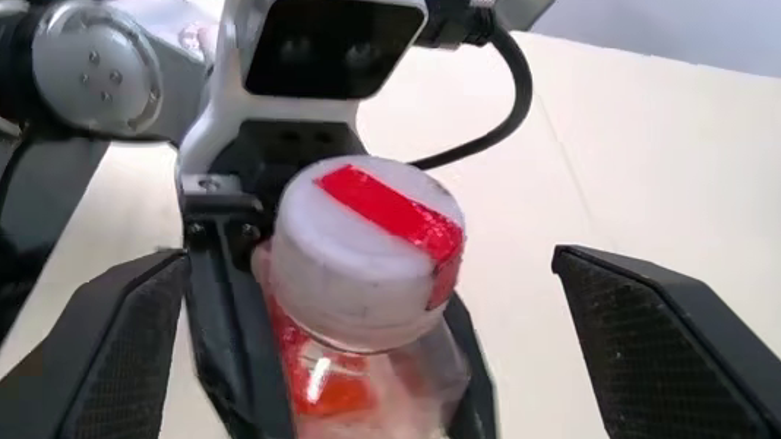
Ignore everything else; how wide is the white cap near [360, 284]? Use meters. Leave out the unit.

0.034

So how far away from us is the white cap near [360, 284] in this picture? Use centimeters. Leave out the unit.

10.1

